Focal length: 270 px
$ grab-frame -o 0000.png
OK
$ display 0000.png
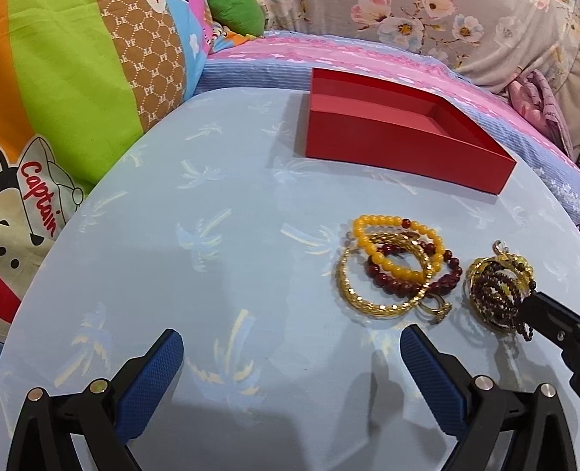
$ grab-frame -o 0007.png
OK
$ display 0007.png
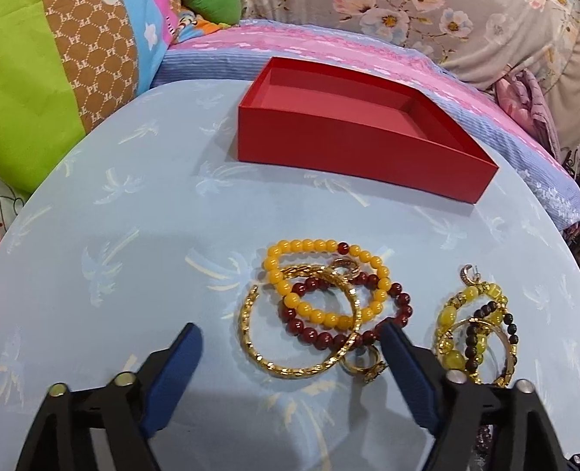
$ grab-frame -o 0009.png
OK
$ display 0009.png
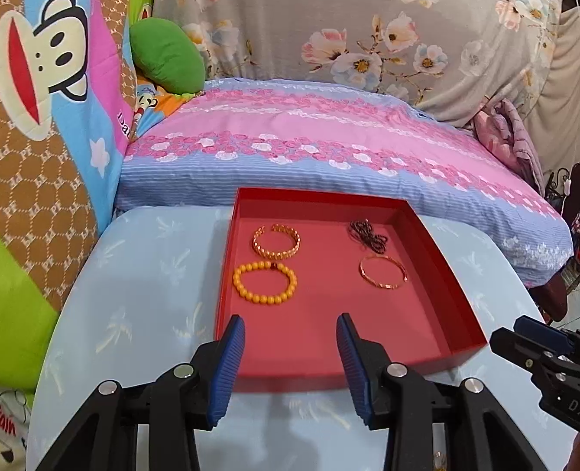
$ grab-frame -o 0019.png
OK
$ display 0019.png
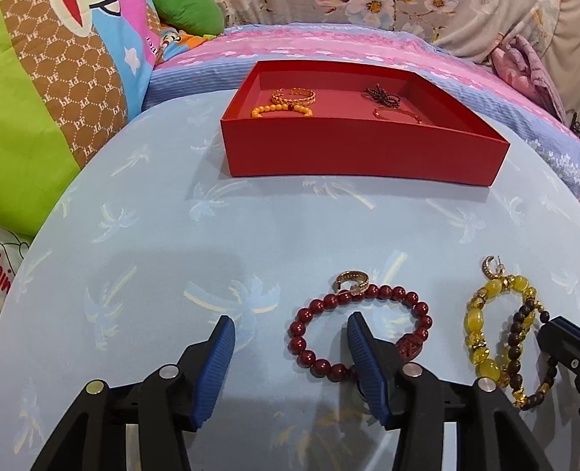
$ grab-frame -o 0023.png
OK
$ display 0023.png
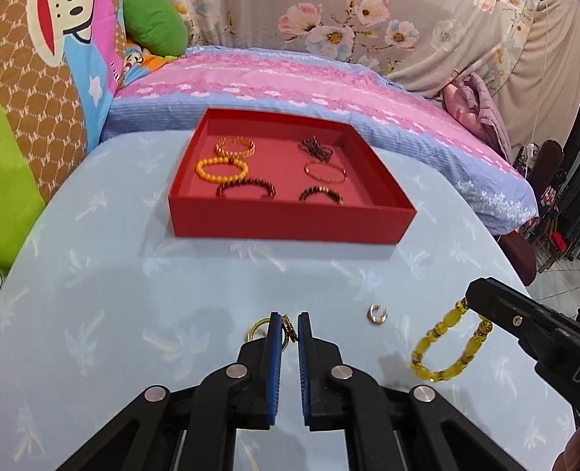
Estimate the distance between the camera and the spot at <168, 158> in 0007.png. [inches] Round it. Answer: I'd estimate 8 in.
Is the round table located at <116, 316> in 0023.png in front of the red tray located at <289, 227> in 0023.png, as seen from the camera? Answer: yes
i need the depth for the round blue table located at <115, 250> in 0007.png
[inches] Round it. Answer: 5 in, roughly.
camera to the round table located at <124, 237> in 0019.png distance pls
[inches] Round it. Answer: Around 6 in.
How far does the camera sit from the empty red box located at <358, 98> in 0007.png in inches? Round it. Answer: 15 in, roughly.
